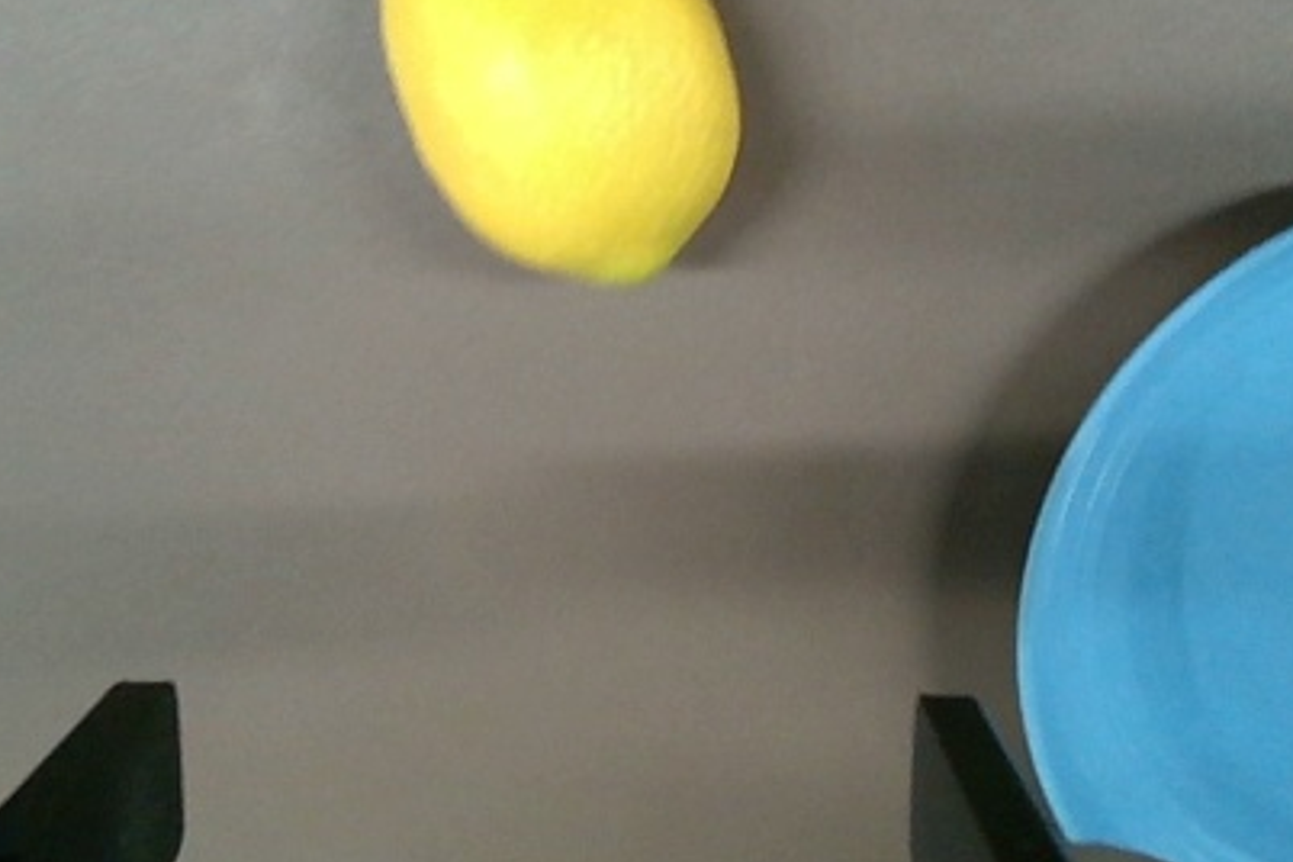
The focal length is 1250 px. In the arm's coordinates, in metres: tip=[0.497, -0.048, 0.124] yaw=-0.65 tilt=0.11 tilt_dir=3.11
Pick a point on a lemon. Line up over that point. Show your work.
Lemon: at (558, 53)
Where the gripper would land: (632, 466)
Gap right in the image ≈ -0.005 m
Gap up in the image ≈ 0.093 m
Image right, in the arm's axes = (cos(yaw), sin(yaw)) = (cos(-0.65), sin(-0.65)) = (0.796, -0.605)
Image up, in the arm's axes = (-sin(yaw), cos(yaw)) = (0.605, 0.796)
Move = gap right × image right + gap up × image up = -0.005 × (0.796, -0.605) + 0.093 × (0.605, 0.796) = (0.052, 0.077) m
Target = tip + move = (0.497, -0.048) + (0.052, 0.077) = (0.549, 0.029) m
Length of the move = √(0.052² + 0.077²) = 0.093 m
Already lined up (within 0.02 m)? 0.093 ≥ 0.02, so no
